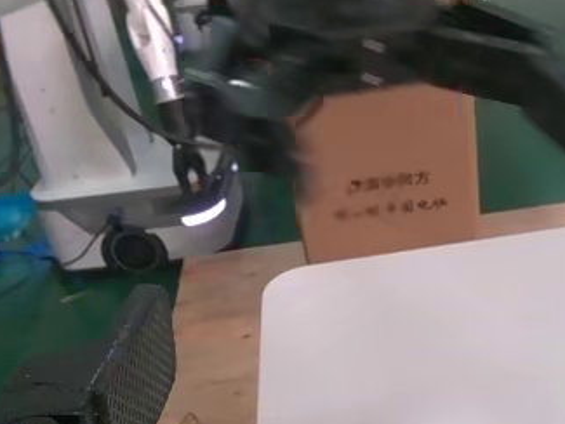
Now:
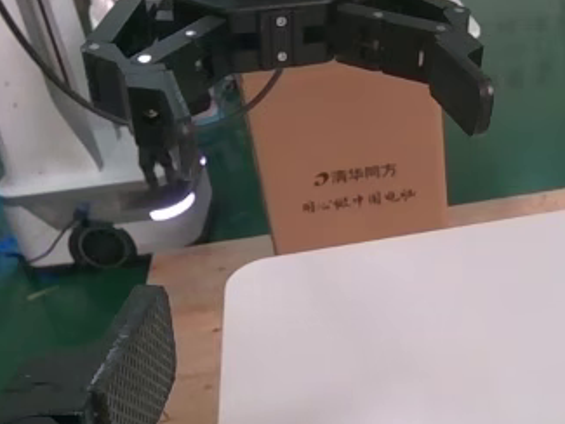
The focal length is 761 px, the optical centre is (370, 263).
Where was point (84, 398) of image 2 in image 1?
on the gripper
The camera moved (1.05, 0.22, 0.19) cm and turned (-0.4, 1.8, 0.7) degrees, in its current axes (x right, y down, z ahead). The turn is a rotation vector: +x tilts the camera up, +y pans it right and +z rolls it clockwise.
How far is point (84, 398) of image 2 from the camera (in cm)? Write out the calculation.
Same point in image 1: it moves with the camera, so can't triangulate
Estimated depth ≈ 10.9 cm
